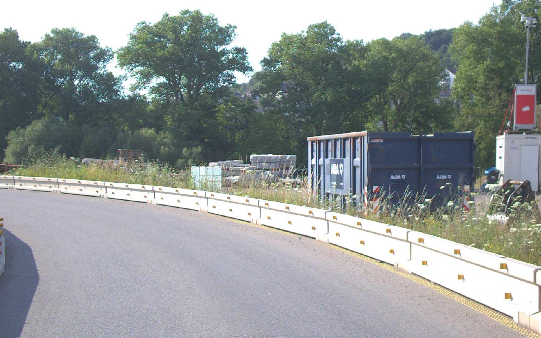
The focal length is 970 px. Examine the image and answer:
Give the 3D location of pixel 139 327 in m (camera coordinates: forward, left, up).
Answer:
(8.58, 1.15, -1.43)

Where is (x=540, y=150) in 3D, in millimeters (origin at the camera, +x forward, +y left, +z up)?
(45520, -12807, 704)

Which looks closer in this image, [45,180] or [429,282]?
[429,282]

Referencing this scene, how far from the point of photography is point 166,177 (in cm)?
2908

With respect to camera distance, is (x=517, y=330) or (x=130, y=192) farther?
(x=130, y=192)

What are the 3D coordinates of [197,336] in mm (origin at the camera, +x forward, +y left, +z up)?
(8028, 594, -1414)

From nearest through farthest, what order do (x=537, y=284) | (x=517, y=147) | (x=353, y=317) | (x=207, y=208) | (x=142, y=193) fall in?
1. (x=537, y=284)
2. (x=353, y=317)
3. (x=207, y=208)
4. (x=142, y=193)
5. (x=517, y=147)

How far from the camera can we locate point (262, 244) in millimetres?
15819

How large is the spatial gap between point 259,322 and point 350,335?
96 cm

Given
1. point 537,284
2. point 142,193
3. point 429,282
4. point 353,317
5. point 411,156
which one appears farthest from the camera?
point 142,193

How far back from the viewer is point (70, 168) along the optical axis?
35813 millimetres

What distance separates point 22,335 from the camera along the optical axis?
8124 millimetres

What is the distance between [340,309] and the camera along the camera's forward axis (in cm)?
938

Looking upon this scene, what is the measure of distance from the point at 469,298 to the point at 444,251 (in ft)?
3.65

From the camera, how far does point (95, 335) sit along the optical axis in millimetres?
8166

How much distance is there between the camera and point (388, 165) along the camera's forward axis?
2161cm

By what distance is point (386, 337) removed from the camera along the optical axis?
805 cm

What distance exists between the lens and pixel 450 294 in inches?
406

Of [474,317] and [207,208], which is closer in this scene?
[474,317]

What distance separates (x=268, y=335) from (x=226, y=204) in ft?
48.7

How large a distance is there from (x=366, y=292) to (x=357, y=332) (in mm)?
2388

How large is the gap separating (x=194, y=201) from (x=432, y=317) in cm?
1671

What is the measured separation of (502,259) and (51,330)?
422 cm
